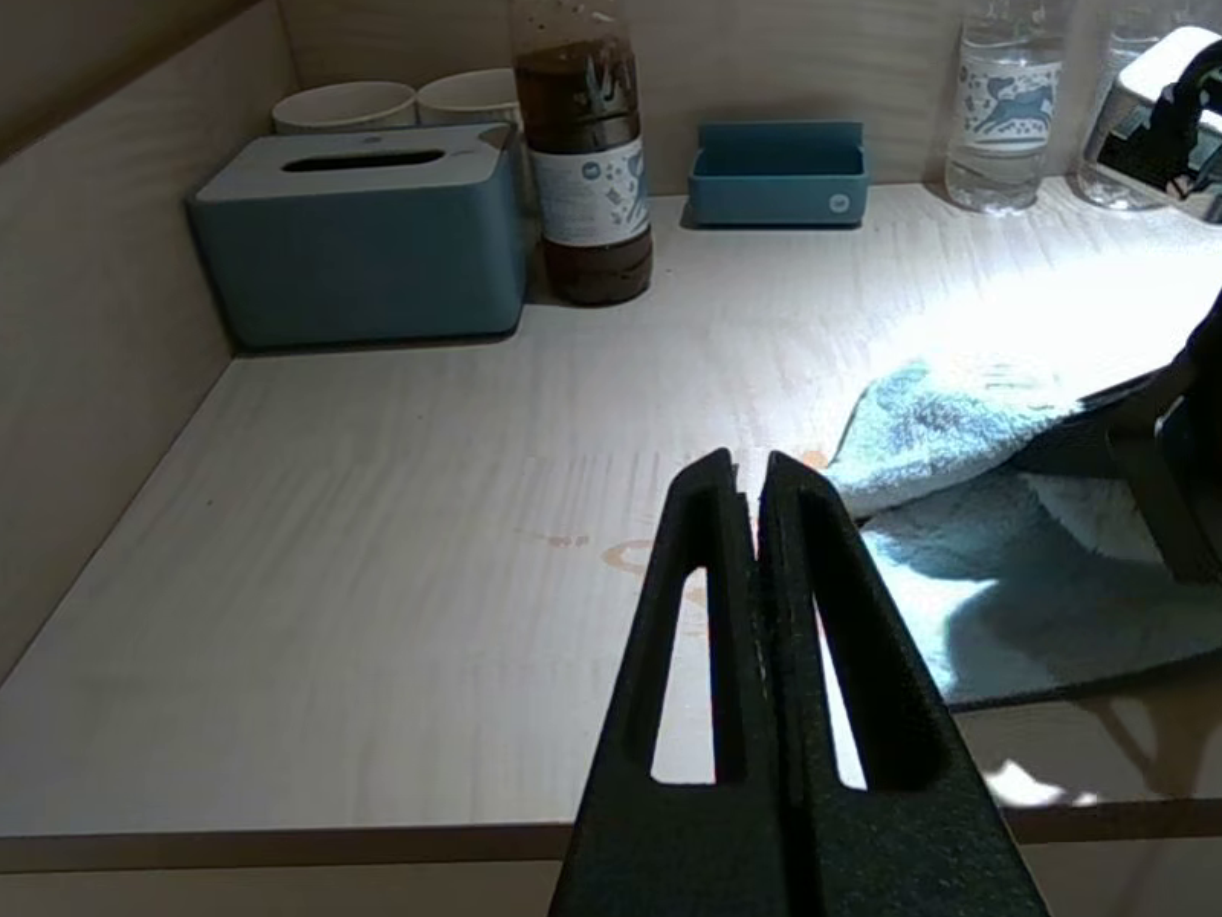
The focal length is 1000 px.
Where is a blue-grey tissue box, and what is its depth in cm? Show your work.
Location: (361, 246)
Opposite edges: (198, 247), (520, 228)
Span in the image = √((520 - 198)² + (247 - 228)²) = 323 px
Actual span ≈ 16.8 cm
Distance from the camera = focal length × actual span / span in the image = 1000 × 16.8 / 323 = 52.0 cm
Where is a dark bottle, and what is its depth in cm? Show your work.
Location: (565, 17)
Opposite edges: (525, 137), (639, 124)
Span in the image = √((639 - 525)² + (137 - 124)²) = 115 px
Actual span ≈ 6.1 cm
Distance from the camera = focal length × actual span / span in the image = 1000 × 6.1 / 115 = 53.0 cm
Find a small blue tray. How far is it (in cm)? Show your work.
Location: (782, 170)
Opposite edges: (692, 174), (866, 174)
Span in the image = 866 - 692 = 174 px
Actual span ≈ 11.7 cm
Distance from the camera = focal length × actual span / span in the image = 1000 × 11.7 / 174 = 67.2 cm
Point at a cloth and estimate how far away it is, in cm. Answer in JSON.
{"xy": [1040, 616], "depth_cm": 36.9}
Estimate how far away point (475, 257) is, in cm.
52.6
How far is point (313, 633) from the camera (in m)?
0.39
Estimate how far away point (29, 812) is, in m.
0.33
